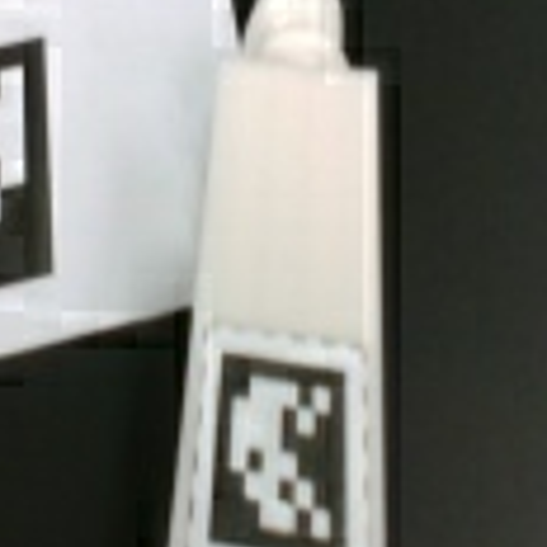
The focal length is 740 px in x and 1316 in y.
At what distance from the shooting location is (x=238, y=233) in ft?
0.423

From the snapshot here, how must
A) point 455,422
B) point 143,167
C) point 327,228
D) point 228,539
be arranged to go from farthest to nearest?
1. point 143,167
2. point 455,422
3. point 327,228
4. point 228,539

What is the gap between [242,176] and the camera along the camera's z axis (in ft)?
0.440

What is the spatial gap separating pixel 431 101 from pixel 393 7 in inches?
0.87

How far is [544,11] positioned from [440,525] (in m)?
0.096

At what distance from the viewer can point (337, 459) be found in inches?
4.43

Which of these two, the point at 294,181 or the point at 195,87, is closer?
the point at 294,181

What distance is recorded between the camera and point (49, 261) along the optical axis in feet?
0.534

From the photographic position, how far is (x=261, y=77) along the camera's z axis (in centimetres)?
14.4

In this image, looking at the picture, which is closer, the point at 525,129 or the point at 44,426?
the point at 44,426

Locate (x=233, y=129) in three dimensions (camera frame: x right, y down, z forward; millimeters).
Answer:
(-7, -15, 139)

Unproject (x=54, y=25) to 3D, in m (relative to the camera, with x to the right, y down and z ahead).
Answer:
(-0.058, -0.037, 0.194)

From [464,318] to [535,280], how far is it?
0.67 inches

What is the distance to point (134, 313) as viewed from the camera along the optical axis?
0.158 meters

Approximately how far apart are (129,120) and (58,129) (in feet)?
0.057

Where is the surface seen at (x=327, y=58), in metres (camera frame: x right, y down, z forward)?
(0.011, -0.024, 0.154)

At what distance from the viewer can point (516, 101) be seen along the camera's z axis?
19.0 cm

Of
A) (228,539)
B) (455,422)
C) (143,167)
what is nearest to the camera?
(228,539)

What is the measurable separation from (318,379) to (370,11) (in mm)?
97

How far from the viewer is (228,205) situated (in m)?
0.131

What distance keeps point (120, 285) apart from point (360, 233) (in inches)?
2.27

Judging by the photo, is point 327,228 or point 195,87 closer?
point 327,228

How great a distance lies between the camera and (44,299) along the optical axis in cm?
15.8
